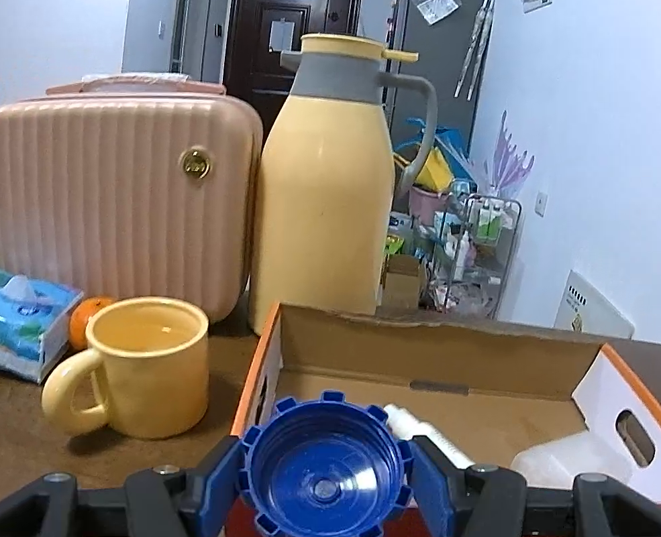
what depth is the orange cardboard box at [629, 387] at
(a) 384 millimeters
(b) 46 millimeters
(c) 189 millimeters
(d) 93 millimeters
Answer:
(a)
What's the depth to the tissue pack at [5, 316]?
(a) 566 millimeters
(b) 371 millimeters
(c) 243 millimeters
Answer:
(b)
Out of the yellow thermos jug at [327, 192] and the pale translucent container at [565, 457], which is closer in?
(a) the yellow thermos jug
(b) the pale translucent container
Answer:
(b)
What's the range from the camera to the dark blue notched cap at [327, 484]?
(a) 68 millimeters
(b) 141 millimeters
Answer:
(b)
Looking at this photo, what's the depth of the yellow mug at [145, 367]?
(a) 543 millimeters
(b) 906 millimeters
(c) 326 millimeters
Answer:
(c)
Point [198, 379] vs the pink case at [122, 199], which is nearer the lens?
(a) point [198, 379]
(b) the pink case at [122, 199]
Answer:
(a)
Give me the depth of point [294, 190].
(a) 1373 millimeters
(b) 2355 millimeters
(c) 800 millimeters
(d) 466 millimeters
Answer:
(d)
